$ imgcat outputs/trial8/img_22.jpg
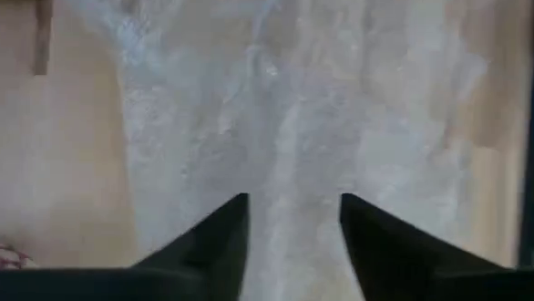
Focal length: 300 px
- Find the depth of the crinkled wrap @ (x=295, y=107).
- about 21.1 cm
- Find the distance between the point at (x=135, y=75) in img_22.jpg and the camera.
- about 20.2 cm
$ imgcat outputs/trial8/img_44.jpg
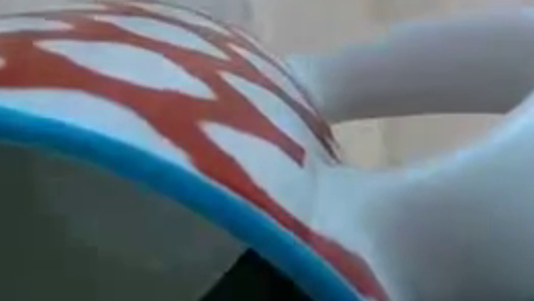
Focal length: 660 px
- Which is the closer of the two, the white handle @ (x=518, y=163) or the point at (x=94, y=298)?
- the white handle @ (x=518, y=163)
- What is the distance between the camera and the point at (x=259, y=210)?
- about 6.0 cm
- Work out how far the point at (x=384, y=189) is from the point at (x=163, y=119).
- about 2.5 cm
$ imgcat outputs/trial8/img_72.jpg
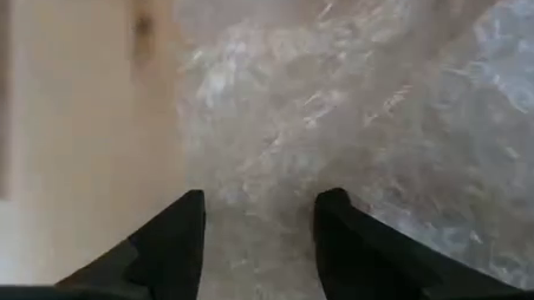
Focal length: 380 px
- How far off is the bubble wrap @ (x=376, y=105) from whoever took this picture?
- about 10.0 cm
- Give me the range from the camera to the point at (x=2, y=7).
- about 11.8 cm
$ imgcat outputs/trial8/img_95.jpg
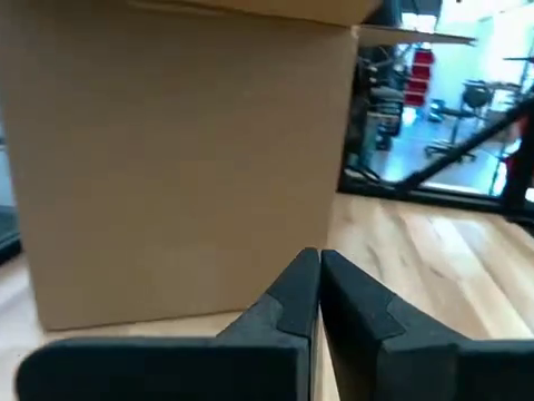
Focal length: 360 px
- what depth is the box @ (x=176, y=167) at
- about 27.4 cm
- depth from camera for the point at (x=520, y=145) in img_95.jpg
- about 63.2 cm
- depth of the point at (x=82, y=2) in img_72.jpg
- about 11.4 cm
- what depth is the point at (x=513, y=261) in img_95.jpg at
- about 49.8 cm
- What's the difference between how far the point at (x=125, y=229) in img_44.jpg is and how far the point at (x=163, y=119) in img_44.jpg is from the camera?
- about 5.6 cm
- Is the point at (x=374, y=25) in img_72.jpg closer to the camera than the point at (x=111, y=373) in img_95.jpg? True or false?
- false
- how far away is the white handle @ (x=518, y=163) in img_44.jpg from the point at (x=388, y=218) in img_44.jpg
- about 1.5 cm
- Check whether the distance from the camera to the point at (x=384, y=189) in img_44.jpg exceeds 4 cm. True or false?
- true
